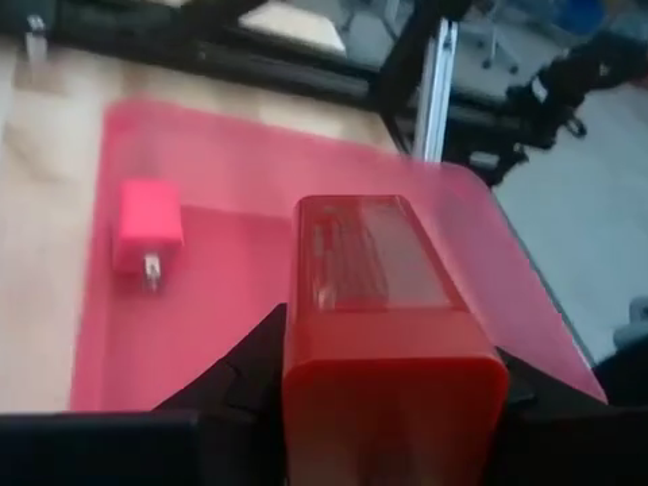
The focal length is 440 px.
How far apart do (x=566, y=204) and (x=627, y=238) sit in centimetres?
38.5

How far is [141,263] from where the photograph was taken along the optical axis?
22.8 centimetres

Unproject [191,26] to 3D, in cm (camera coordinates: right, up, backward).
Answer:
(-10.5, 17.2, -34.4)

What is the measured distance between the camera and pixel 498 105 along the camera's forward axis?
0.555m

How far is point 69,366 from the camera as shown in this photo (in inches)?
7.85

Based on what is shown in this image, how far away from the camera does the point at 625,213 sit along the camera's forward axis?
8.183 ft

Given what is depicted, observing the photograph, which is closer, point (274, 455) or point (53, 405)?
point (274, 455)

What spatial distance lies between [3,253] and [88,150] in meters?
0.092

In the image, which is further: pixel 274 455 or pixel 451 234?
pixel 451 234

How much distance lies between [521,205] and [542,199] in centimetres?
19.8

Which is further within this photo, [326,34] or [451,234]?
[326,34]

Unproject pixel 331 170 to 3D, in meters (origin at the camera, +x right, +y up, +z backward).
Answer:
(0.005, 0.049, -0.298)

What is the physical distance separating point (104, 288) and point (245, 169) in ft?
0.355

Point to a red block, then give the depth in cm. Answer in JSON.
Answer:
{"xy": [384, 331], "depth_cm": 6.3}

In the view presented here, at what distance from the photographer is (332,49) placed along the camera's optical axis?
454 mm

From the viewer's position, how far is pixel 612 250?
2.157 meters

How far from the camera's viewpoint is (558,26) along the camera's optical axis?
3403 mm

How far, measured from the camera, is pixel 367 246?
8.8cm
